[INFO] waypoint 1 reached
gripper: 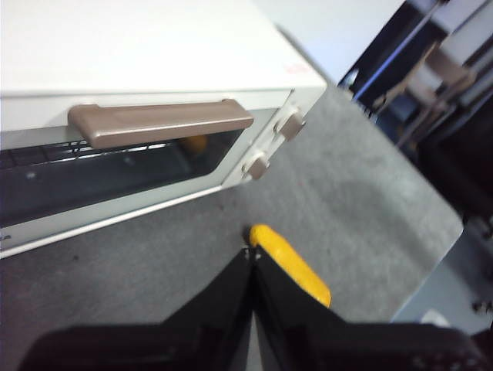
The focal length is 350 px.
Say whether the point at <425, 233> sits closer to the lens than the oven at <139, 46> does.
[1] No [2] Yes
1
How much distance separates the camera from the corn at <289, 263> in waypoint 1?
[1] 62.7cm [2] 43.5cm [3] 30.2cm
2
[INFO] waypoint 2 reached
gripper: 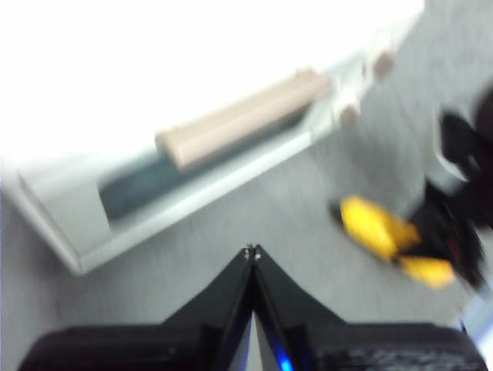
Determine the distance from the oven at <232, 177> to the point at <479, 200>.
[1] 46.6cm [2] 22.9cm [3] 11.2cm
2
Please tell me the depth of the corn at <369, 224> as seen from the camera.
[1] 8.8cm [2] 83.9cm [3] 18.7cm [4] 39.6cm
4
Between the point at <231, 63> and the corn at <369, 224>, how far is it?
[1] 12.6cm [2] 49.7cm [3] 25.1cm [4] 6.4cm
3
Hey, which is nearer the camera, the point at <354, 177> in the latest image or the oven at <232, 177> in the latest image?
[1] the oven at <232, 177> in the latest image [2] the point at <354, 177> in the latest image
1
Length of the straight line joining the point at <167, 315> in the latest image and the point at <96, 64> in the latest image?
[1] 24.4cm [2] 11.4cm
1
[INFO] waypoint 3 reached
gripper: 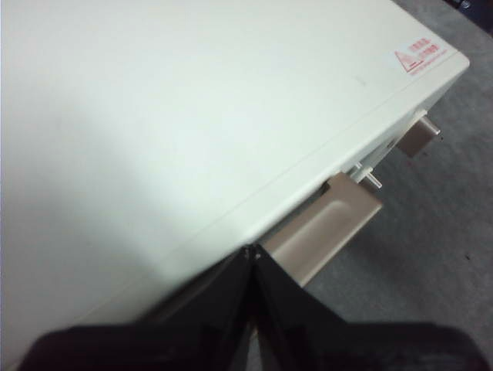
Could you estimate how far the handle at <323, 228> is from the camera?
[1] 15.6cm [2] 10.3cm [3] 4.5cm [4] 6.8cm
1
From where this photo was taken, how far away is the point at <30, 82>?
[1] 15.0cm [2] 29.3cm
1
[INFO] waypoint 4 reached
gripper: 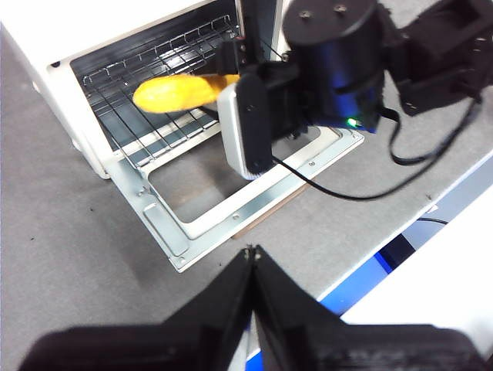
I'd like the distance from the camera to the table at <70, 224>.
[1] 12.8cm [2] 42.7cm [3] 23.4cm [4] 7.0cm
2
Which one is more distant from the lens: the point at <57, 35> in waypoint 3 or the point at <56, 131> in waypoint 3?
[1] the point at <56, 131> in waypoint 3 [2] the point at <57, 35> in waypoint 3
2
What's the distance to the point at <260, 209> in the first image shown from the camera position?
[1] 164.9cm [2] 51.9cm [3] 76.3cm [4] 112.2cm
2
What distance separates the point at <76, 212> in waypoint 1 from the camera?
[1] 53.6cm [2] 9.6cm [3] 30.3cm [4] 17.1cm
3
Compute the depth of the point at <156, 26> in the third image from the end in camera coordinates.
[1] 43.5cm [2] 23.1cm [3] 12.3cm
2
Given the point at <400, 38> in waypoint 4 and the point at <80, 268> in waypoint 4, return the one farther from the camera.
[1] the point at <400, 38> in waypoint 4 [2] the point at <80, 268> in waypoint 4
2
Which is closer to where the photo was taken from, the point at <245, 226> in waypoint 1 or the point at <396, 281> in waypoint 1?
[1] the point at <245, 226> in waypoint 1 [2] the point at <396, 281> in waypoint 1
1
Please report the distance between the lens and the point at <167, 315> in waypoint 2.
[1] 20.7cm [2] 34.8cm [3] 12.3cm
2
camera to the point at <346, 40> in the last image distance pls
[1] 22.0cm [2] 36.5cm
1
